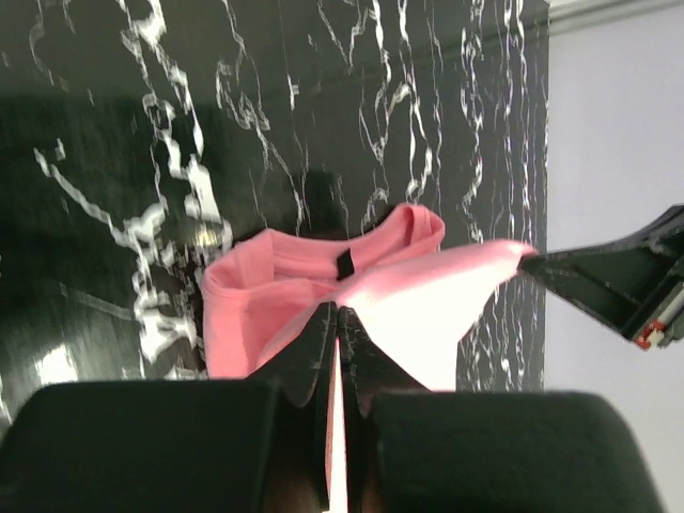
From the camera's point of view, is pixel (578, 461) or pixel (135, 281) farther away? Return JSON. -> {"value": "pixel (135, 281)"}
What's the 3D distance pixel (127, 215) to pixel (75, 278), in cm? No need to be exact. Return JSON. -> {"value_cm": 3}
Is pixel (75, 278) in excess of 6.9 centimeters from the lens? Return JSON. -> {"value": true}
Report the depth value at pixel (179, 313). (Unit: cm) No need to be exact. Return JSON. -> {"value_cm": 20}
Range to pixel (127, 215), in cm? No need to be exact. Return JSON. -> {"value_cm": 18}
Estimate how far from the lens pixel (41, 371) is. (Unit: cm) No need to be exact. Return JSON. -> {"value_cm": 16}
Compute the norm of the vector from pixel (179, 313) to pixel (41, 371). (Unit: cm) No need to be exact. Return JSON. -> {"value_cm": 6}
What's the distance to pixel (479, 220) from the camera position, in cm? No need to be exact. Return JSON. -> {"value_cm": 45}
